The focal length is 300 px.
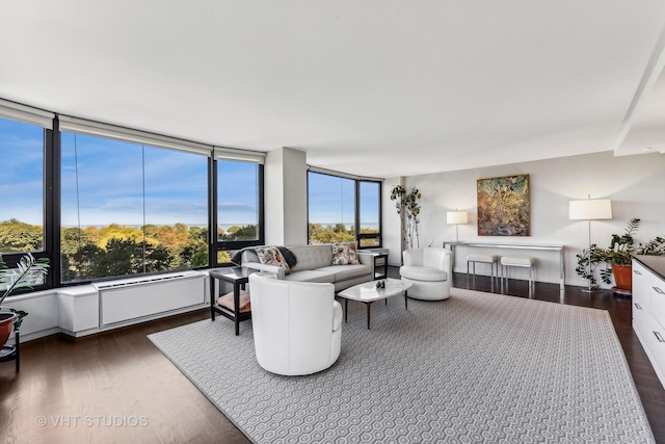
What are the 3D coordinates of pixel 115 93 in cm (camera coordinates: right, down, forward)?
(-208, -124, 286)

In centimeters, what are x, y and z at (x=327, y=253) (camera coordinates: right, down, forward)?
(-8, 55, 523)

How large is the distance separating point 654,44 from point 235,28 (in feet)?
9.26

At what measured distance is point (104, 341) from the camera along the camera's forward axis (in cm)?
319

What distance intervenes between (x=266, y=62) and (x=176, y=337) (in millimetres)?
2940

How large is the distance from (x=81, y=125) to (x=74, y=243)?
1432 millimetres

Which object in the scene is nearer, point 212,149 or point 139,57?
point 139,57

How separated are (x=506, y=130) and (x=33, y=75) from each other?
16.7 ft

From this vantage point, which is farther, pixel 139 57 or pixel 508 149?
pixel 508 149

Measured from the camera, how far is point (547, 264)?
5.85 metres

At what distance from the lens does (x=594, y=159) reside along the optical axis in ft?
17.7

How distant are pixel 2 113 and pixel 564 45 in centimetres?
500

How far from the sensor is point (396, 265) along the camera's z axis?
26.3 feet

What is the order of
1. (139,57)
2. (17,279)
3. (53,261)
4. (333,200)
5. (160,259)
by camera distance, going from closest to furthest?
(139,57), (17,279), (53,261), (160,259), (333,200)

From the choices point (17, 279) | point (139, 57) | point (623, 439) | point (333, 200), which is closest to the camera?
point (623, 439)

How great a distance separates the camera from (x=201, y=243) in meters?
4.81

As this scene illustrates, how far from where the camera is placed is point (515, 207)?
20.3ft

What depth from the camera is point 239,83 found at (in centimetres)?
267

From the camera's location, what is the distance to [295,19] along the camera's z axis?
1.82 meters

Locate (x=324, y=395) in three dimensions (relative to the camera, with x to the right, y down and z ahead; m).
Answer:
(-0.06, 1.25, 2.15)

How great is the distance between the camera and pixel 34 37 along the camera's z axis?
200 cm

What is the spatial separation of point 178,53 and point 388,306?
3.80 m

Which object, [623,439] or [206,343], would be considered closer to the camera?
[623,439]
